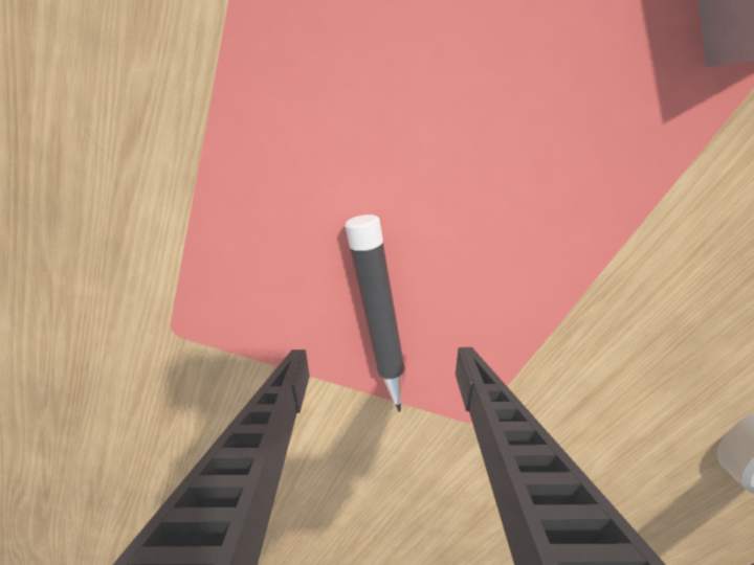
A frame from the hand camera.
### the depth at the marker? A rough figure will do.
about 16cm

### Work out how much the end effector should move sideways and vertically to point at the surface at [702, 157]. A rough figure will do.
15cm to the right; 8cm up

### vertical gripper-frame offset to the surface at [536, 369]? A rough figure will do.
5cm down

